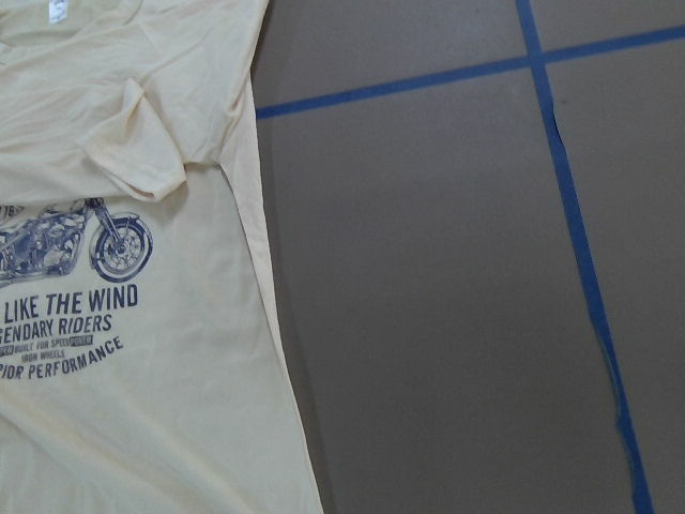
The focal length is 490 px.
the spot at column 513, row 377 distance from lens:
12 in
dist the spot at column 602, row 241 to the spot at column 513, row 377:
4 in
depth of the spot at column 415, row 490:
12 in
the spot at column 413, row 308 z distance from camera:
13 in
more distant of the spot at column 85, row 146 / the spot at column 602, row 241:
the spot at column 85, row 146
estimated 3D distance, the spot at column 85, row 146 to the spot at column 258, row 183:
6 in
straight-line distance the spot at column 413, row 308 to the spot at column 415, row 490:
4 in
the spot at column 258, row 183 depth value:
15 in
